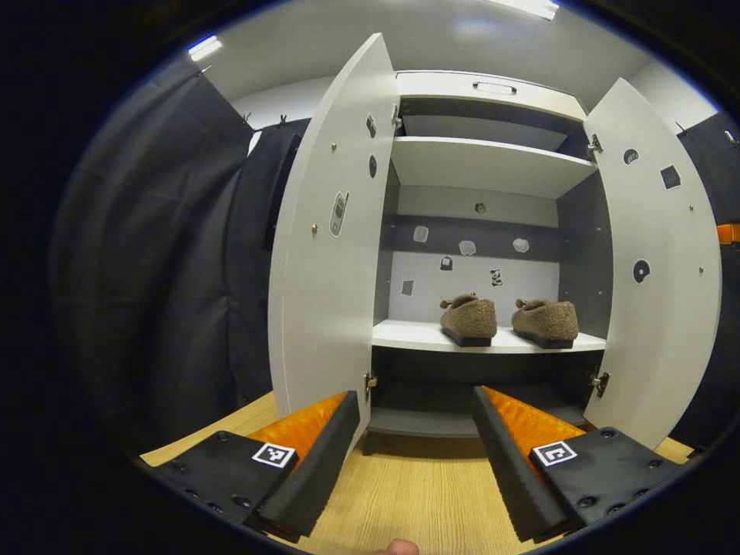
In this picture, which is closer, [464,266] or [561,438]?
[561,438]

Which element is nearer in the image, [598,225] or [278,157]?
[598,225]

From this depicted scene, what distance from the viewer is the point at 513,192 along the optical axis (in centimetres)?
62.1

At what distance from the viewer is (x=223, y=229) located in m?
0.961

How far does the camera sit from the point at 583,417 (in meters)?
0.326

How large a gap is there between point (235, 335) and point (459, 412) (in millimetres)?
961

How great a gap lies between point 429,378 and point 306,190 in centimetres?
67.5

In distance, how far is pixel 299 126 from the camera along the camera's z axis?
114.3 centimetres

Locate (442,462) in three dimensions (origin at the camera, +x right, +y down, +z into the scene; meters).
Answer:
(0.155, 0.536, 0.440)

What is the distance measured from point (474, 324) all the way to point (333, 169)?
34.4 cm

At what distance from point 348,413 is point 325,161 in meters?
0.261

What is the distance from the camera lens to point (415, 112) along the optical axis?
55.4 centimetres

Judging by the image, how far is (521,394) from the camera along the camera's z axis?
52.9 cm

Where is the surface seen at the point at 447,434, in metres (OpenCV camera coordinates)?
(0.156, 0.406, 0.434)

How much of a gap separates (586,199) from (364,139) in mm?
582

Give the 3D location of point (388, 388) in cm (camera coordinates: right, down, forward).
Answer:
(4.4, 38.9, 69.5)

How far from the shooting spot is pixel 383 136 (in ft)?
1.396

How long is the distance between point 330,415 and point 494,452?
0.093 meters

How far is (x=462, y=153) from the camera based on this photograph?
1.563ft

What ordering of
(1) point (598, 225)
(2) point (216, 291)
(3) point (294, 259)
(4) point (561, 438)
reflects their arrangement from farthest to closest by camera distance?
(2) point (216, 291)
(1) point (598, 225)
(3) point (294, 259)
(4) point (561, 438)

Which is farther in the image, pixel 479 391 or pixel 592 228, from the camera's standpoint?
pixel 592 228

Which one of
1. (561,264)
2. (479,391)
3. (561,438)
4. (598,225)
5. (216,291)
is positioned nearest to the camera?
(561,438)

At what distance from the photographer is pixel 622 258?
306 mm
